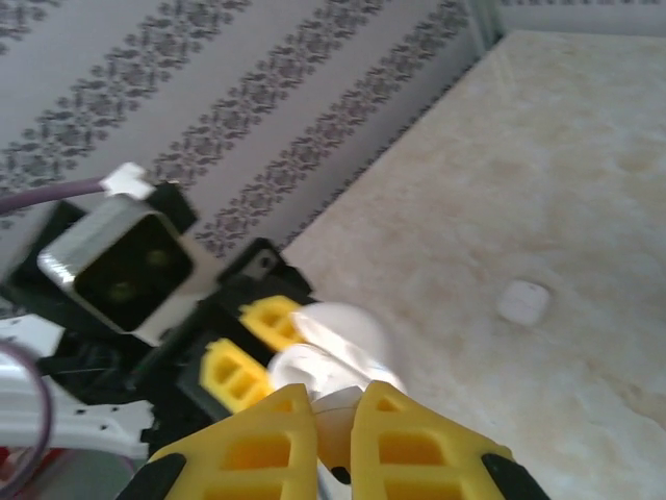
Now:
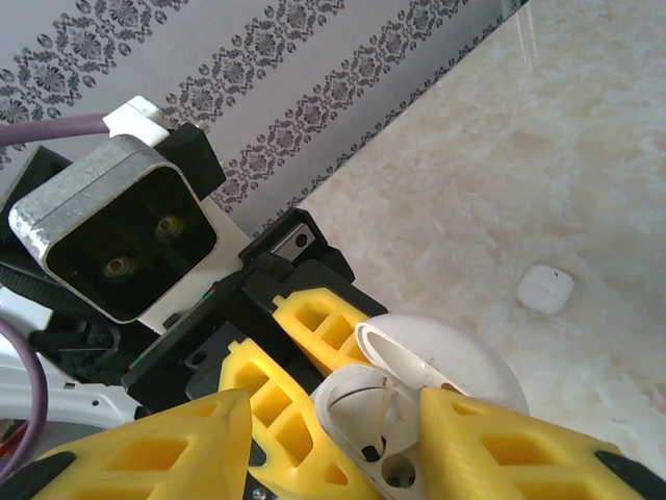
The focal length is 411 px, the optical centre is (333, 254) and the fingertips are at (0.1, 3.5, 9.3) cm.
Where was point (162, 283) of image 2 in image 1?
[153, 301]
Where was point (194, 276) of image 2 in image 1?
[180, 298]
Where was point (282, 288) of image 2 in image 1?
[246, 298]
